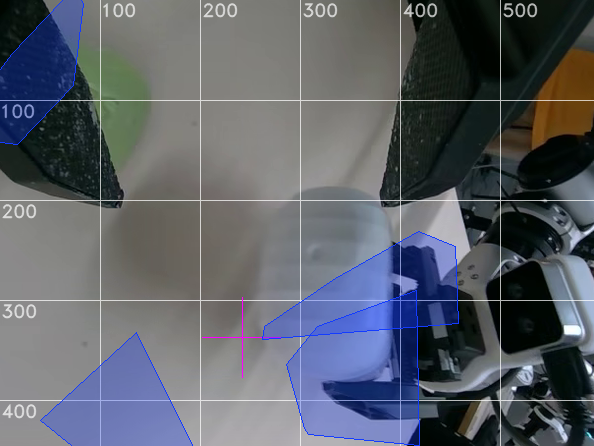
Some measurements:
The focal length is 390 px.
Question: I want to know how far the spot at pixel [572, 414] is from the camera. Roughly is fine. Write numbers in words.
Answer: Nineteen centimetres.

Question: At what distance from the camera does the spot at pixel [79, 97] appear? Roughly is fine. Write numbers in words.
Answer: Eight centimetres.

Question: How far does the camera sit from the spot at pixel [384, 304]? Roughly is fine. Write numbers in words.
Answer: Thirteen centimetres.

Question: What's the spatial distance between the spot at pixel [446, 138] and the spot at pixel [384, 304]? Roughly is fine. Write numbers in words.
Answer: Eight centimetres.

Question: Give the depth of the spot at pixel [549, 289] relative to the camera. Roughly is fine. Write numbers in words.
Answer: Nineteen centimetres.

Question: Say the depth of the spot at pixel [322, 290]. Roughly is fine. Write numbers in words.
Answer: Thirteen centimetres.

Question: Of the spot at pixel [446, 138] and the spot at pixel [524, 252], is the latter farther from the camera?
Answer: Yes.

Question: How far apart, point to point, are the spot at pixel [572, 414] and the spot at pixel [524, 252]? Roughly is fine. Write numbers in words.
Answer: Fifteen centimetres.

